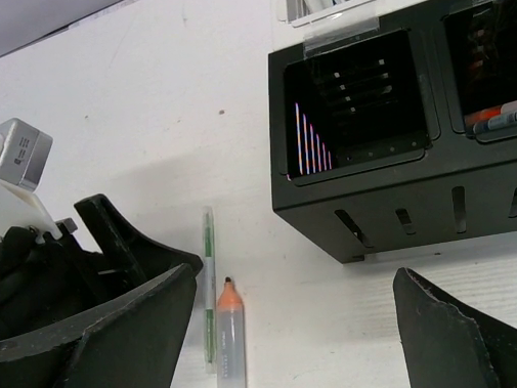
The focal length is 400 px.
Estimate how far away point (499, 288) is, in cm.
28.2
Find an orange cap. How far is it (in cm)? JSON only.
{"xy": [229, 302], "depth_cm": 34.2}
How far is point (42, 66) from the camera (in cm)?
58.0
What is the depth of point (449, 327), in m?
0.093
